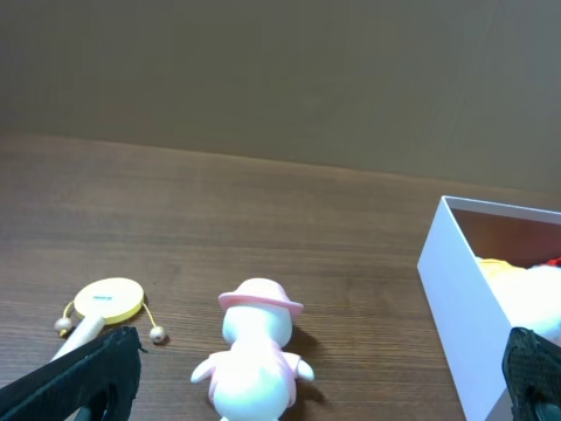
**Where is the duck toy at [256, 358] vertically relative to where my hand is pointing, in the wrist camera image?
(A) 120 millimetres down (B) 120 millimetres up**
A

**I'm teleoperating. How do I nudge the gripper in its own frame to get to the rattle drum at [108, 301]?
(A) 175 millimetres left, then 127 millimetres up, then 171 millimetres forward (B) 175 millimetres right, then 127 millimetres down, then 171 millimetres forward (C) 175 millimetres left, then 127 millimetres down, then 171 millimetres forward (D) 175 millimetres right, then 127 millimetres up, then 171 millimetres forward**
C

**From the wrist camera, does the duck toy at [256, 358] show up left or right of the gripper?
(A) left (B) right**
A

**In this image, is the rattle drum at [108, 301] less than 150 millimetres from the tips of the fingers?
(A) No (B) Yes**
A

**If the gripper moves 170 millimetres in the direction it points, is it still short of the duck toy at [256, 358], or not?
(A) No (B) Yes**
A

